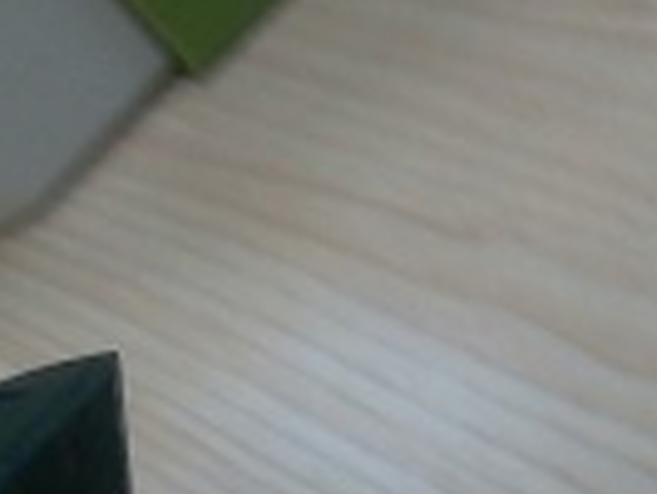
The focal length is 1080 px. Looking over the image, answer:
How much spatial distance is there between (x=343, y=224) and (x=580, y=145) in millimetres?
60

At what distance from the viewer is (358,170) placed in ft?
0.834

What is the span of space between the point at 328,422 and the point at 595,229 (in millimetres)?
75

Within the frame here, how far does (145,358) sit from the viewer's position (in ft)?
0.732

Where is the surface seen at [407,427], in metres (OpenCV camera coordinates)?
(0.016, 0.035, 0.204)

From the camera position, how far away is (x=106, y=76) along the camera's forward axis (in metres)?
0.257

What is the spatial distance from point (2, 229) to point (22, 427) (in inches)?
7.06

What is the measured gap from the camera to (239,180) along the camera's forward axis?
0.841 feet

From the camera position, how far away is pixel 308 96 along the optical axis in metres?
0.274

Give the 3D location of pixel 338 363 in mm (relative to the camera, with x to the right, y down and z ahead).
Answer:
(2, 24, 217)

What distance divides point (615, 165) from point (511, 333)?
0.055m

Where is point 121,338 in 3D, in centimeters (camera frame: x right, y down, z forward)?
(-4.2, 1.9, 22.8)

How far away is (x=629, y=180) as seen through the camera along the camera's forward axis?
243 mm

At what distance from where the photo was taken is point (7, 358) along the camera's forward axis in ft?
0.746

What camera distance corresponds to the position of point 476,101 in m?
0.267

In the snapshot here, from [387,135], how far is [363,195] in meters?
0.021

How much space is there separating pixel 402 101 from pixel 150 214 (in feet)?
0.221

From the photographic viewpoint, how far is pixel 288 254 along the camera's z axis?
0.239 metres
